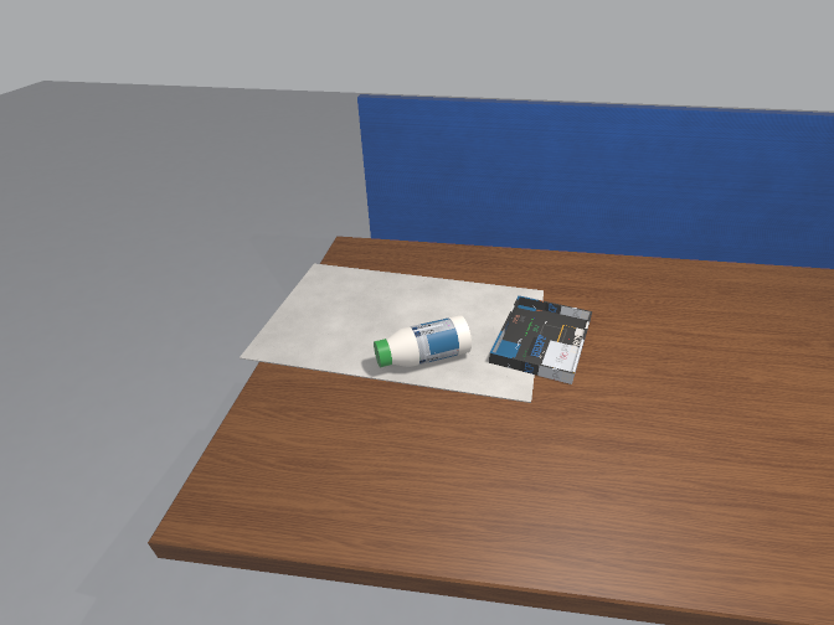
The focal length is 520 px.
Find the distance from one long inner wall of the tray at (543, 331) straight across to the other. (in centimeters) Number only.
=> 9.1
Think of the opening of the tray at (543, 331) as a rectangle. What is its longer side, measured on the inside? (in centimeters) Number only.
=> 11.9
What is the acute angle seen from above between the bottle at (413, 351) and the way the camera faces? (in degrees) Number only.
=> 73
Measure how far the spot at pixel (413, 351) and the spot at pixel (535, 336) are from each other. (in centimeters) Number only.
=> 16.0
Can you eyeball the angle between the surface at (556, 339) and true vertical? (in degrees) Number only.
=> 90
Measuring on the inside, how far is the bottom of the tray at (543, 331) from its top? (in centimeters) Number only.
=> 1.3
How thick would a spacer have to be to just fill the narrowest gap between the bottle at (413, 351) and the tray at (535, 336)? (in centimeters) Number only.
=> 2.1
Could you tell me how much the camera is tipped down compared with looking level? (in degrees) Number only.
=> 36
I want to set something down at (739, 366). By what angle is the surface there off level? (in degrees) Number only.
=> 0
